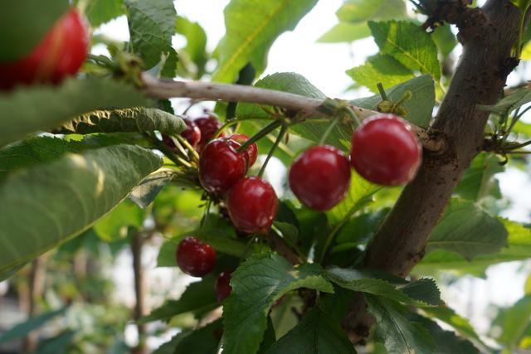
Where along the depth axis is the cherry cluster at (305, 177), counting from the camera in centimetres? Approximately 26.0 cm
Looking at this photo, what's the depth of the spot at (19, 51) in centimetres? Approximately 21.0 cm
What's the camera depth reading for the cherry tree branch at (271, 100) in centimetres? Approximately 25.3 cm
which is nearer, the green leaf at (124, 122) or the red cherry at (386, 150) The red cherry
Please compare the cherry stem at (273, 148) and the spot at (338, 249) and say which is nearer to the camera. The cherry stem at (273, 148)
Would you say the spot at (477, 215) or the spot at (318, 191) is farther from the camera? The spot at (477, 215)
